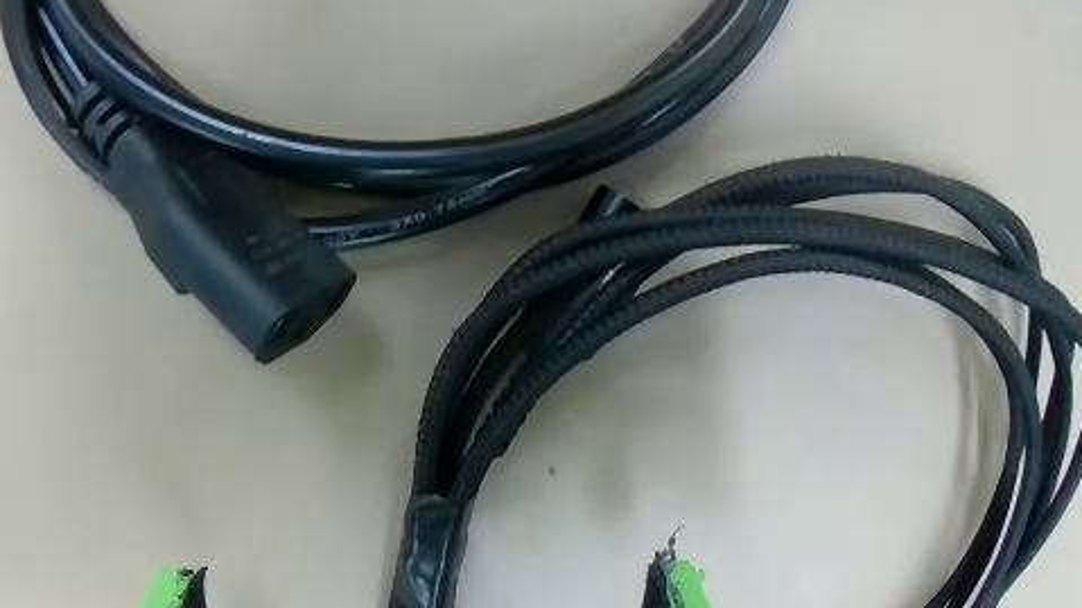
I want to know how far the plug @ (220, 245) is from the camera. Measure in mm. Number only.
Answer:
124
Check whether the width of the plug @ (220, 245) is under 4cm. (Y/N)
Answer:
Y
